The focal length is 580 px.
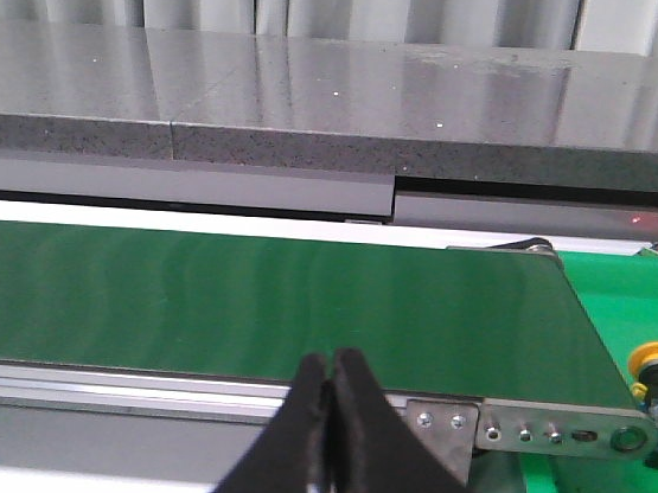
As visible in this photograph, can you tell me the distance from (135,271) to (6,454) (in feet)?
0.397

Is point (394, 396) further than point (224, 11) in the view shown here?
No

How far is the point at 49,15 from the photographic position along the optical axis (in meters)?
1.142

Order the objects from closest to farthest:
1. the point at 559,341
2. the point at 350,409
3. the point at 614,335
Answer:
the point at 350,409 → the point at 559,341 → the point at 614,335

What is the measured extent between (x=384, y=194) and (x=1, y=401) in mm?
388

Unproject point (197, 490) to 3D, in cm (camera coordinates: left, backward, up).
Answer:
(6.9, -31.1, -12.8)

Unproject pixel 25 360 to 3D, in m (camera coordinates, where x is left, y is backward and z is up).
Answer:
(0.148, -0.287, -0.056)

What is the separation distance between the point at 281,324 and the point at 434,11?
933mm

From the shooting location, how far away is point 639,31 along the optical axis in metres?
1.058

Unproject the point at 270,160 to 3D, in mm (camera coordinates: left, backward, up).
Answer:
(57, -570, 84)

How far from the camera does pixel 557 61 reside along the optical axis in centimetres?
97.4

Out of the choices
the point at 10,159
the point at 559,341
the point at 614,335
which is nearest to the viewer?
the point at 559,341

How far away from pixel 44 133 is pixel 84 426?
0.340 meters

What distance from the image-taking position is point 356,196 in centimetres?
59.5

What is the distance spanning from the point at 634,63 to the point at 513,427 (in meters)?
0.921

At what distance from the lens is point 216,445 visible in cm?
33.9

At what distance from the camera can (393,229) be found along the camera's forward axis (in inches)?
23.39

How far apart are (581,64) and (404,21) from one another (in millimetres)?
314

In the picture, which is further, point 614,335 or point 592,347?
point 614,335

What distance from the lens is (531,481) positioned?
0.940 ft

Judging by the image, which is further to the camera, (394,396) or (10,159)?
(10,159)

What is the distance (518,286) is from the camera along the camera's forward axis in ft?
1.212

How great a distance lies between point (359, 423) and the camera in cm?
8.5
